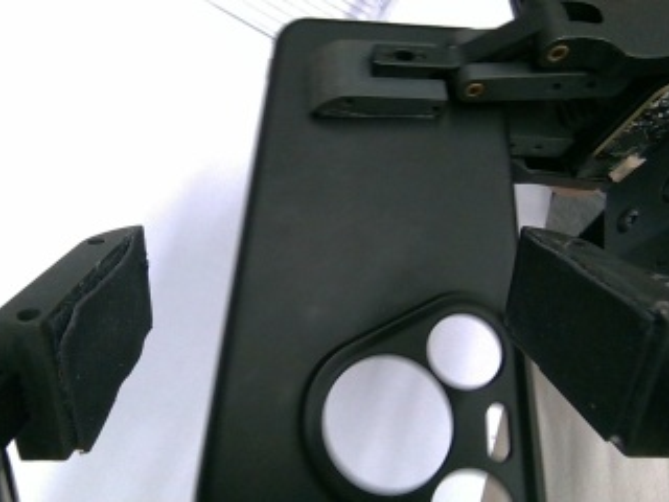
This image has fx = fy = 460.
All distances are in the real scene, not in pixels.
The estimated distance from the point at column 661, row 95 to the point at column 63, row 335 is 16.0 centimeters.
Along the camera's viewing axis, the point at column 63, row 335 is 6.4 centimeters out.
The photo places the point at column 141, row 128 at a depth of 23.9 centimeters.
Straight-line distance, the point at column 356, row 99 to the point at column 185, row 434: 15.5 centimeters.
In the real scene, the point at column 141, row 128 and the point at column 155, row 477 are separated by 17.3 centimeters, point to point.
